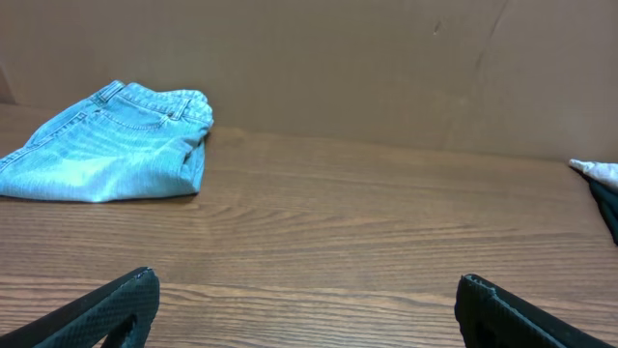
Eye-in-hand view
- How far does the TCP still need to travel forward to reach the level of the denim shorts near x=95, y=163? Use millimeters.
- 266 mm
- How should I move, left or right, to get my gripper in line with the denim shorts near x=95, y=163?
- left
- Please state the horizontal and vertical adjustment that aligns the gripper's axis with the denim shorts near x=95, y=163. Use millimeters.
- left: 255 mm, down: 78 mm
